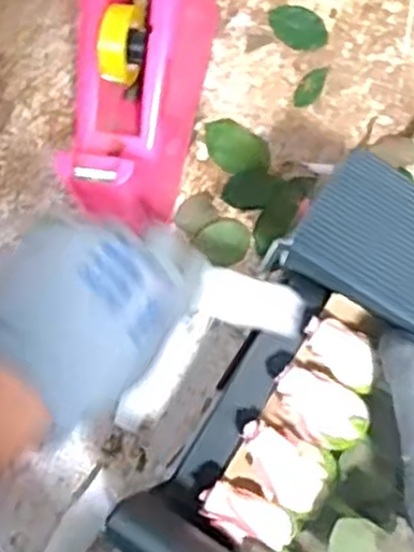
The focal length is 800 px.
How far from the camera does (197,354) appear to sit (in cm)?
57.7

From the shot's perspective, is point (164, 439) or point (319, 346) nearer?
point (319, 346)

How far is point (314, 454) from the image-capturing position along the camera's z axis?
430mm

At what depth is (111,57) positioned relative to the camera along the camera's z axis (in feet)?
1.711

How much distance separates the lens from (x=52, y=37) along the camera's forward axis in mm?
619

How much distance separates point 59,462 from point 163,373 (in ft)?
0.302

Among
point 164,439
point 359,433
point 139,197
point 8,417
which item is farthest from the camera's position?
point 164,439

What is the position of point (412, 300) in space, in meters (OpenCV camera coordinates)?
(0.109, 0.013, 0.416)

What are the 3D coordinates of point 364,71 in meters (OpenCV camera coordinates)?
(0.119, -0.155, 0.586)

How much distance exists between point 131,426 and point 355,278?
226 millimetres

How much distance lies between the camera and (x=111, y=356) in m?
0.377

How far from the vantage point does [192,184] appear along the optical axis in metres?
0.596

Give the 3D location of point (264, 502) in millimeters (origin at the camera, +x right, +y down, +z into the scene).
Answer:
(32, 121, 441)

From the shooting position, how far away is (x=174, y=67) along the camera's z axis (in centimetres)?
53.9

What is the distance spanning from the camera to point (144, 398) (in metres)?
0.572

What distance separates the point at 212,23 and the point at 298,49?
0.224ft

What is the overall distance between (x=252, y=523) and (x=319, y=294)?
0.437 feet

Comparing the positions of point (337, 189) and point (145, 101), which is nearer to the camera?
point (337, 189)

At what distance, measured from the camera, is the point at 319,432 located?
436 millimetres

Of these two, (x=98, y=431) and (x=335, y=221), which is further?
(x=98, y=431)

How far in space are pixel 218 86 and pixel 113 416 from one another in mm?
252

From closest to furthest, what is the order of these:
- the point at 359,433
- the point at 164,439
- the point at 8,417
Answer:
the point at 8,417
the point at 359,433
the point at 164,439

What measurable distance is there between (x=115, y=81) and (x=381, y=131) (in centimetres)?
19.8
